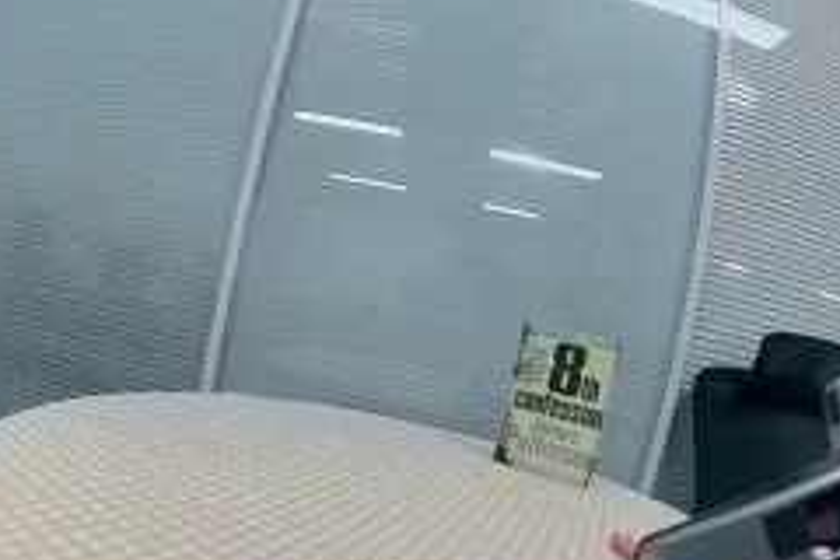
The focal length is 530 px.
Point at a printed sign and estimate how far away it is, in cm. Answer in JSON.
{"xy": [565, 379], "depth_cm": 85.1}
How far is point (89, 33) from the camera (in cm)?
128.2
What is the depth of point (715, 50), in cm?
112.4
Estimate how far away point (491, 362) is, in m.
1.205
